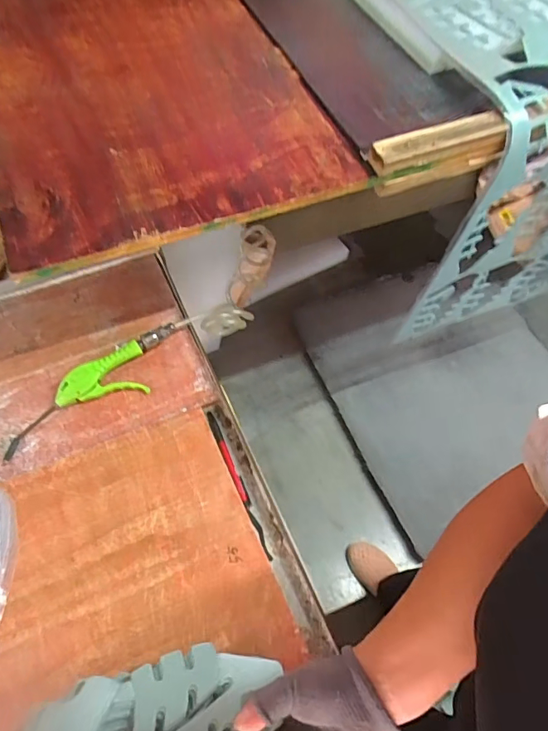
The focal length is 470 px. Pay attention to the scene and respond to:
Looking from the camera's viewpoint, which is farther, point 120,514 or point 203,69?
point 203,69

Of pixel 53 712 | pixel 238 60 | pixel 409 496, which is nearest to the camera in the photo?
pixel 53 712

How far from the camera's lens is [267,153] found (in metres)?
0.559

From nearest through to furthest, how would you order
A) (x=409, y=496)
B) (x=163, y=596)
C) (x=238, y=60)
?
(x=163, y=596) → (x=238, y=60) → (x=409, y=496)

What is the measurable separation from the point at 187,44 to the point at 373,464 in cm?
103.8

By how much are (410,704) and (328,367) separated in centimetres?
108.5

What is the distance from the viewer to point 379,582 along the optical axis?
1119 mm

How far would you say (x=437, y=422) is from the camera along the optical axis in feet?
4.370

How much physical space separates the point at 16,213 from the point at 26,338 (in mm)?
224

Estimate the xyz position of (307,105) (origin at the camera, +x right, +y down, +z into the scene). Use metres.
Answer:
(0.042, -0.336, 0.609)

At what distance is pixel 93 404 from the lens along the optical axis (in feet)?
2.035

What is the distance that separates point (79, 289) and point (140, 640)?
0.488 m

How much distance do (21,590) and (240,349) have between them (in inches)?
37.54

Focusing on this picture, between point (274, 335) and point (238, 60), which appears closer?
point (238, 60)

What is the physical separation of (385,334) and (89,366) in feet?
3.320

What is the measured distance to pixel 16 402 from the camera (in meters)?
0.616

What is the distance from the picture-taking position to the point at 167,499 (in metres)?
0.565

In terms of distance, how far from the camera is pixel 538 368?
1.388 m

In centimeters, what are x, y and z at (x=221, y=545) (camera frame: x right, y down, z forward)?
(-6.1, 20.9, 54.2)

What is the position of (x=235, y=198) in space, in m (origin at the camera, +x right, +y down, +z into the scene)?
(-0.044, -0.185, 0.519)

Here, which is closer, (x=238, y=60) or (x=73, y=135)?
(x=73, y=135)

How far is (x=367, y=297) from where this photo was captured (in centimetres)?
148.8

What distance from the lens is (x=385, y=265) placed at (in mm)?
1846
